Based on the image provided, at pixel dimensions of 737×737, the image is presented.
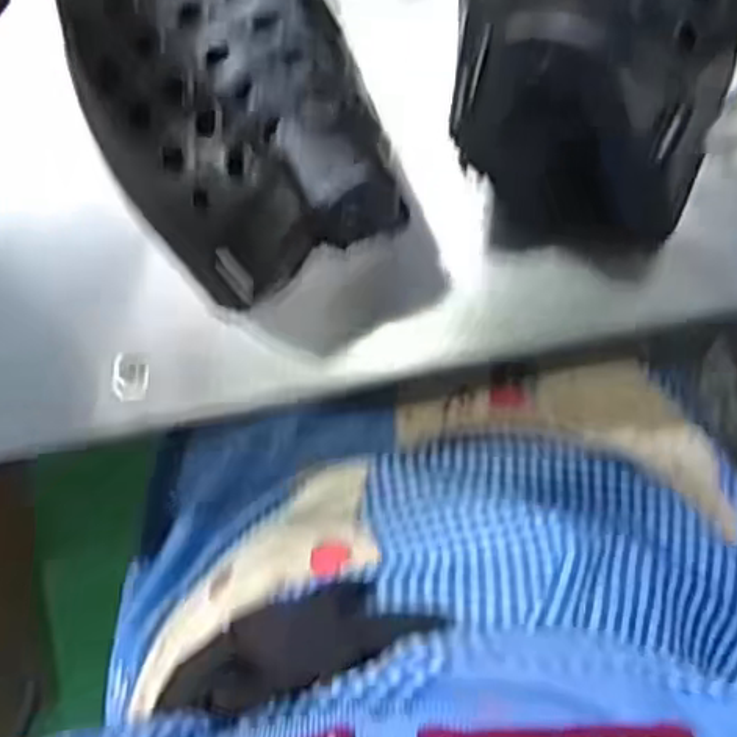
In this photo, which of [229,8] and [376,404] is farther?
[376,404]

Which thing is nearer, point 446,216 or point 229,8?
point 229,8

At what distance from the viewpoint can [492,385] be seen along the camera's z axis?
537 mm

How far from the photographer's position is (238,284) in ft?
0.953

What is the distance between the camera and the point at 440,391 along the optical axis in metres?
0.542

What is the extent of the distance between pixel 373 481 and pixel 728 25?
0.808ft

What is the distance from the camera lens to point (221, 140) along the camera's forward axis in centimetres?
26.7

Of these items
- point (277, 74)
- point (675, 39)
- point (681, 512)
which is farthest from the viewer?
point (681, 512)

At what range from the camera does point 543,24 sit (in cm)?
21.1

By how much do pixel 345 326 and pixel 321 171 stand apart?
0.535 feet

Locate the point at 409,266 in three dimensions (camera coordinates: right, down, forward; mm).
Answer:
(18, -46, 405)

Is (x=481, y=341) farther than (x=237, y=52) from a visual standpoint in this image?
Yes

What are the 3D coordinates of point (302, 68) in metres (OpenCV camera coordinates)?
(-0.019, -0.088, 0.261)

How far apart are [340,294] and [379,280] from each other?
0.018 meters

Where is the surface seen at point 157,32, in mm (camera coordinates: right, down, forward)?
(-64, -102, 273)

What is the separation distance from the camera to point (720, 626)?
1.207ft

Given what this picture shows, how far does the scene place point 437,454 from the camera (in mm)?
429

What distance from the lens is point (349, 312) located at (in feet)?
1.336

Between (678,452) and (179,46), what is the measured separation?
1.045 feet

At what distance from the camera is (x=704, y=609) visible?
1.229ft

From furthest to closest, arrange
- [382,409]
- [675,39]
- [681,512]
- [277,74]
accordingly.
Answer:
[382,409] → [681,512] → [277,74] → [675,39]

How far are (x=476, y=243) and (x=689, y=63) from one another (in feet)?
0.641

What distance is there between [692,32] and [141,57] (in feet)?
0.535
